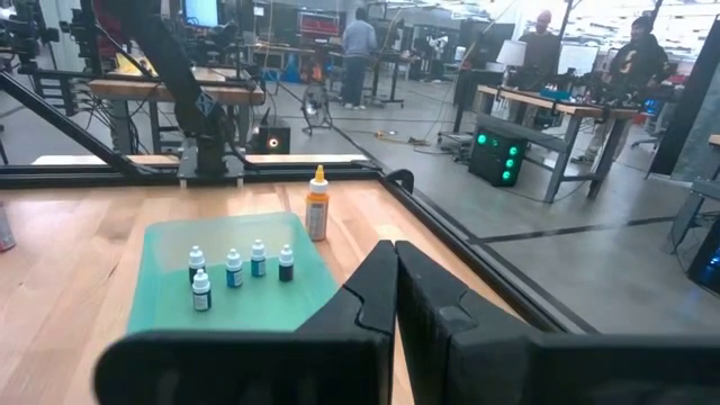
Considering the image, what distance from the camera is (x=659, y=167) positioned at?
12.664 feet

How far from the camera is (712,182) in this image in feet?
7.863

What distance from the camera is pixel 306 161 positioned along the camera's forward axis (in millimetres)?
891

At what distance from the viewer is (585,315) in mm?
1828

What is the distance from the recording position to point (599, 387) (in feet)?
0.115

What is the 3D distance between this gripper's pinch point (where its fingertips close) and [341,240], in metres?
0.492

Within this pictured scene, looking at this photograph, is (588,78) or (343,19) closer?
(588,78)

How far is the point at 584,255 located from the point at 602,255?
0.134m

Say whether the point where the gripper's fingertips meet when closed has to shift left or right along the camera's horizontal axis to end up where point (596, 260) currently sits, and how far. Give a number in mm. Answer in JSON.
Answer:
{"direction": "right", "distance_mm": 1533}

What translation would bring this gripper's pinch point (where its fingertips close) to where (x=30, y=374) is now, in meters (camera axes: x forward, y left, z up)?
(0.219, 0.307, -0.139)

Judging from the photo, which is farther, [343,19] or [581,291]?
[343,19]

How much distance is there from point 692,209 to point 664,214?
0.626 metres

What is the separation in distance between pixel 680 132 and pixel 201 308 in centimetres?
480.9

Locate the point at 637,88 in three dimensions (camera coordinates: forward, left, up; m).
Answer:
(3.199, -2.475, 0.989)

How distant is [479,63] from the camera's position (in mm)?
3508

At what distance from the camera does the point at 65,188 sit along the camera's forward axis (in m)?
0.657

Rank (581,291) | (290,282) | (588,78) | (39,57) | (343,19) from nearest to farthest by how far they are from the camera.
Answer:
1. (290,282)
2. (39,57)
3. (581,291)
4. (588,78)
5. (343,19)

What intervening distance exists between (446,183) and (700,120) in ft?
8.481

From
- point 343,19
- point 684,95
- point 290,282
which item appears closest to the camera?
point 290,282

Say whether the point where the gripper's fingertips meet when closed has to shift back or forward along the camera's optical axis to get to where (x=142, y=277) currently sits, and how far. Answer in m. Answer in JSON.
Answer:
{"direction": "forward", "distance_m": 0.263}

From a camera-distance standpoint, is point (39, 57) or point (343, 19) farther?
point (343, 19)

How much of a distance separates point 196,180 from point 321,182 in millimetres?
296

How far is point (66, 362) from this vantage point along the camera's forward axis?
341 mm

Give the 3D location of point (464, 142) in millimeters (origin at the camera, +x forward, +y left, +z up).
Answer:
(4060, -1180, 643)

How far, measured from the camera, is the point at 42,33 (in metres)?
1.667

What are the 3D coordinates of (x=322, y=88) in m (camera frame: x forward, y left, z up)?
(4.671, 0.460, 1.431)

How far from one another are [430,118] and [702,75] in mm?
2747
